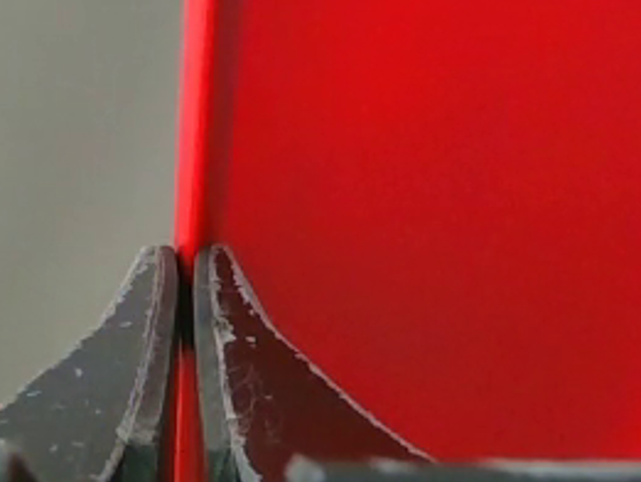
(1) How far is point (573, 141) away from point (443, 239)? (in inches) No need to be exact. Format: JSON
Solution: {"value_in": 1}
(2) How far is point (462, 97) away from point (340, 343)? (in inches) No need to be exact. Format: JSON
Solution: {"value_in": 2}
(3) How far is point (33, 131) away from point (563, 286)? (in inches) No need to be exact. Format: JSON
Solution: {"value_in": 23}
(4) What is the depth value of point (443, 239)? (in inches) No need to be exact. Format: JSON
Solution: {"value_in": 6}
(5) How far does point (585, 104) lie from the point of view of this shot? (in inches) No need to be exact. Format: JSON
Solution: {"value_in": 6}
